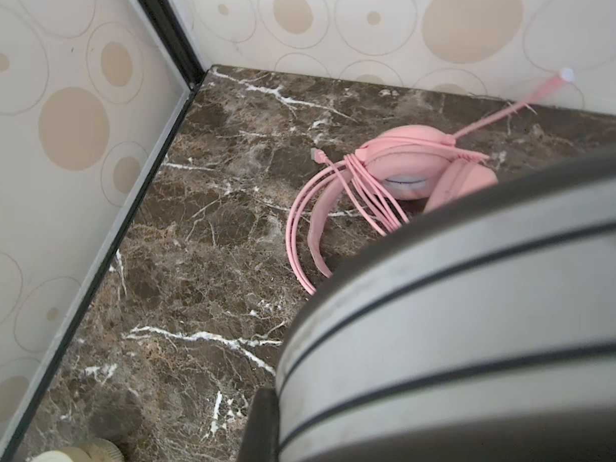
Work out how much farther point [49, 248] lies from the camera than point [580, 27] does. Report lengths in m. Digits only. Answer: 0.066
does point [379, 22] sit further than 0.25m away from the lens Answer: Yes.
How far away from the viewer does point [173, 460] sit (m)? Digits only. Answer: 0.369
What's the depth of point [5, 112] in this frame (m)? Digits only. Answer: 0.353
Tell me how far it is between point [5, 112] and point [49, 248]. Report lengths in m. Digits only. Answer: 0.172
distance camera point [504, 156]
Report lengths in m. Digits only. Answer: 0.442
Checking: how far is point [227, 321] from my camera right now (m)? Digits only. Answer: 0.415
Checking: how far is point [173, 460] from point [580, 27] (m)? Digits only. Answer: 0.619
